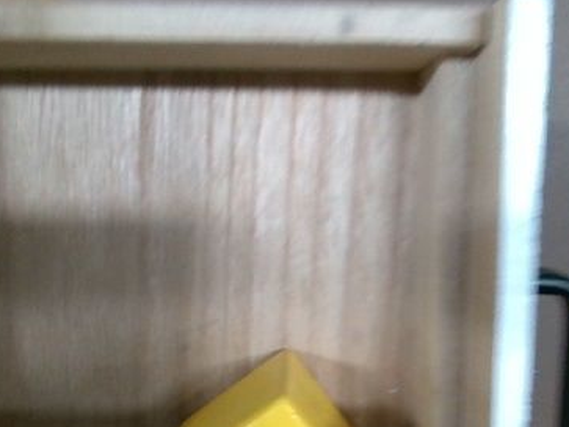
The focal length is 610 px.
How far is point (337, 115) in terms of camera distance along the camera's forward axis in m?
0.21

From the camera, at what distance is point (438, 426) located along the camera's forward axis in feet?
0.60

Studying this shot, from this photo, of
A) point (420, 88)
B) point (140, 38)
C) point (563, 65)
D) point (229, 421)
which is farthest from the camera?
point (563, 65)

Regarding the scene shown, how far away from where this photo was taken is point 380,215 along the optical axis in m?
0.21

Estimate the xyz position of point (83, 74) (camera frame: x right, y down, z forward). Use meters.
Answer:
(-0.065, -0.045, 0.210)

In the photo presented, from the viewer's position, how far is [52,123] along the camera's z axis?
0.697 feet

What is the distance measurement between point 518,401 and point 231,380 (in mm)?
107

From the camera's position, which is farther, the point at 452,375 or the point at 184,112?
the point at 184,112

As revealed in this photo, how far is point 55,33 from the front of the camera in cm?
15.9

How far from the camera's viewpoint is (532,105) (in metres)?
0.14

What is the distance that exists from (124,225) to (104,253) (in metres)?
0.01

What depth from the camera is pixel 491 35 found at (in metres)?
0.15

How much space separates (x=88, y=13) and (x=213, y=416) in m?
0.12

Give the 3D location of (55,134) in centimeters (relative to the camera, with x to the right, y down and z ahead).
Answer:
(-7.5, -2.6, 21.3)

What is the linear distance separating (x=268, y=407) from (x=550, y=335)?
222 millimetres

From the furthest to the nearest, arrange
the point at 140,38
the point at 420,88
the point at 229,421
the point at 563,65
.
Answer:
the point at 563,65, the point at 420,88, the point at 229,421, the point at 140,38

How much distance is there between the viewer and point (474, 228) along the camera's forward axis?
16.5 centimetres

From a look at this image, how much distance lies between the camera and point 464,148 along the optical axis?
17.0 centimetres

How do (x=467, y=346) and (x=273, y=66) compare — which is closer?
(x=467, y=346)

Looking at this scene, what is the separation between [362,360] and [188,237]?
0.07m

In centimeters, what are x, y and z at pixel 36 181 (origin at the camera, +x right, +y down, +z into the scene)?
(-8.3, -1.0, 21.5)

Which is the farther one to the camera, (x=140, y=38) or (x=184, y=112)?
(x=184, y=112)

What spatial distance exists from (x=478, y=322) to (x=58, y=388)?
0.492 feet
